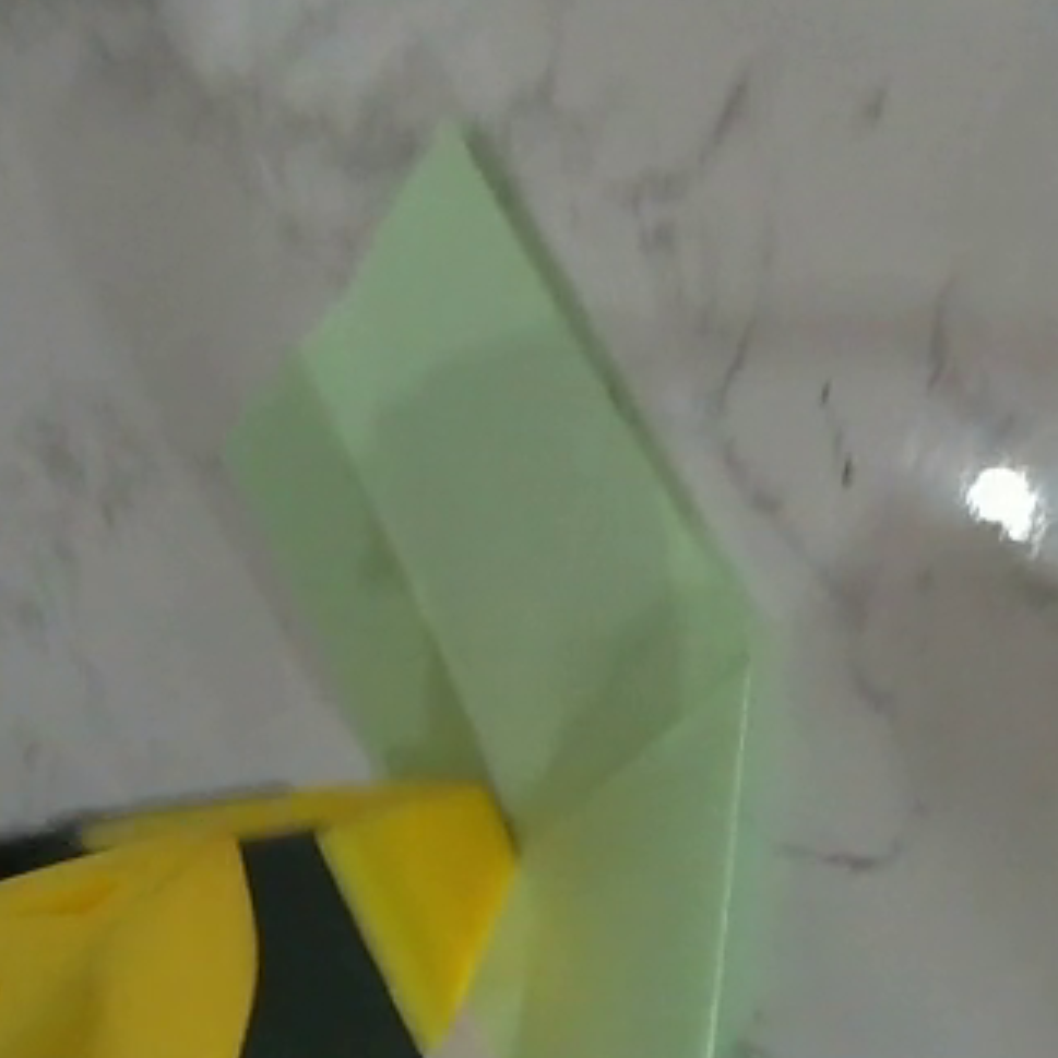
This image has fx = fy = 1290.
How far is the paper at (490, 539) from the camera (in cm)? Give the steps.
Physical size ≈ 14.4 cm
Opposite edges: (367, 253), (713, 1056)
Size in pixels = √((713 − 367)² + (1056 − 253)²) = 874 px
Distance from the camera = focal length × physical size / size in pixels = 1290 × 14.4 / 874 = 21.3 cm
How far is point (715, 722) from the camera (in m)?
0.178
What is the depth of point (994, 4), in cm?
14.2
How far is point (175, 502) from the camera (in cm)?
29.6
